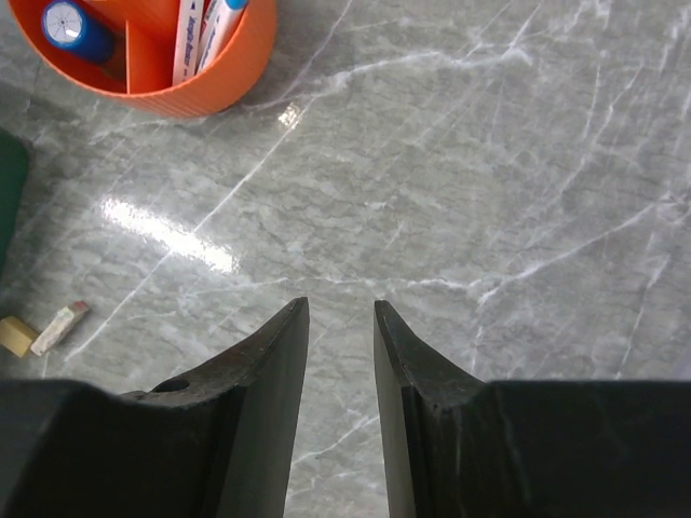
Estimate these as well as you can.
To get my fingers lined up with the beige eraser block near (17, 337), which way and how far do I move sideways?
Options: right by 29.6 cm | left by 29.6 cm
left by 29.6 cm

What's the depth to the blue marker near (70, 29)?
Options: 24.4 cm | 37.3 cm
24.4 cm

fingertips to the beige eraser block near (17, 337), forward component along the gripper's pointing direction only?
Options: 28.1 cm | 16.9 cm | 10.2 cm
10.2 cm

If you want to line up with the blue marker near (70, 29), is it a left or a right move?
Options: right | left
left

